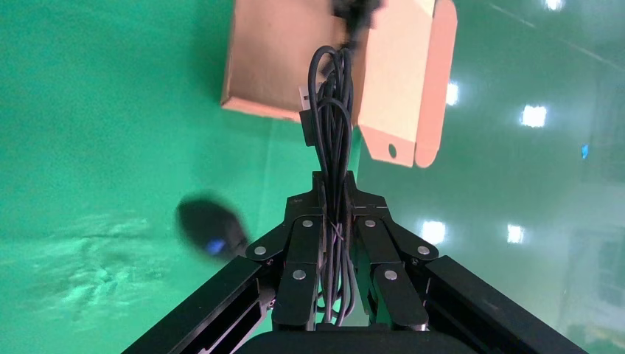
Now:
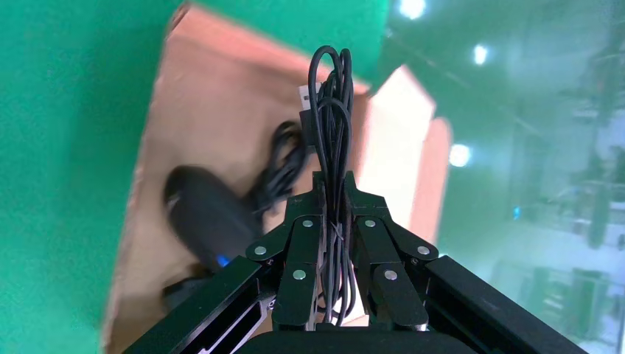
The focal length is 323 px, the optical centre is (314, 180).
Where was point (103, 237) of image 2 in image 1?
[215, 57]
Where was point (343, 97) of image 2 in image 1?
on the gripper
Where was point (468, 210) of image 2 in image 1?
[482, 84]
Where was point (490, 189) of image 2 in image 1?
[505, 68]
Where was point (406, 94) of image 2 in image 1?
out of view
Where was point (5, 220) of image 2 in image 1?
[170, 40]
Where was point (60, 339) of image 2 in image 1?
[199, 113]
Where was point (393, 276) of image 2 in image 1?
on the gripper
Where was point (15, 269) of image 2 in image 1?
[176, 69]
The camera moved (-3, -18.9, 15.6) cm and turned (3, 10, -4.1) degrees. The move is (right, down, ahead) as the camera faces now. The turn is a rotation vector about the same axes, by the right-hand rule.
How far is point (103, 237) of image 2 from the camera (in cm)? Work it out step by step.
In image 1: (215, 57)
Lens distortion: small
Corrected for the turn = (215, 57) rotated by (-3, -10, 4.1) degrees = (161, 59)
Disparity in y = 59 - 237 = -178 px
Pixels from centre = 59 - 180 = -121 px
Depth = (focal length * move down - pixels from centre * move ahead) / disparity = (323 * (-18.9) - (-121) * 15.6) / (-178) = (-6104.7 - (-1887.6)) / (-178) = -4217.1 / (-178) = 23.7 cm
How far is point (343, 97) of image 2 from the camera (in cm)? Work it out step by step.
In image 1: it moves with the camera, so can't triangulate
Depth by eye: about 14.2 cm
